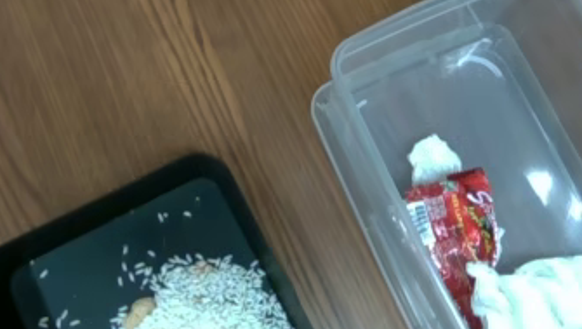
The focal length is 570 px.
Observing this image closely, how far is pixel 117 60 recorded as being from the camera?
45.0 cm

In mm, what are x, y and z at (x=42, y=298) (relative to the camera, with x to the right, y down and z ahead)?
(-176, 95, 402)

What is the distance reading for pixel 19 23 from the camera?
0.449 m

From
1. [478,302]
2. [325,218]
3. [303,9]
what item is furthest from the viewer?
[303,9]

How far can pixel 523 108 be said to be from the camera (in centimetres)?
47.6

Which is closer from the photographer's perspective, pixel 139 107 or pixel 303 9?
pixel 139 107

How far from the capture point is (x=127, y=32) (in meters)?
0.456

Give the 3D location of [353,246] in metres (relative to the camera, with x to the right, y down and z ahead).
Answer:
(0.049, 0.063, 0.436)

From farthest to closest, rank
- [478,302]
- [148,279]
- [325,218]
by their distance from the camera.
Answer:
[325,218] > [148,279] > [478,302]

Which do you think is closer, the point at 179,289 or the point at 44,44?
the point at 179,289

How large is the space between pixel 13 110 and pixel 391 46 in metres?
0.289

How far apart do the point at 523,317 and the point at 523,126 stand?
16.4 centimetres

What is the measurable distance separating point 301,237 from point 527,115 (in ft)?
0.722

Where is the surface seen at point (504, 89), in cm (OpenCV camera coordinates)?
(18.3, -6.4, 47.9)

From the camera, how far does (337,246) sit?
435 millimetres

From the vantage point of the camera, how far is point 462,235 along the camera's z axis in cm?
39.5

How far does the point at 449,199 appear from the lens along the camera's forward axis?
401 millimetres

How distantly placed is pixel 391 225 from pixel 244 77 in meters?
0.167

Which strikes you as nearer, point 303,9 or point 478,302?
point 478,302

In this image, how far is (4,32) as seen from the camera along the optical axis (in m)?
0.446

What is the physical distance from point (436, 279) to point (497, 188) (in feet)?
0.479

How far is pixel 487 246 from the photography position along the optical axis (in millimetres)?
392

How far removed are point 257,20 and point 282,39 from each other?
26 millimetres
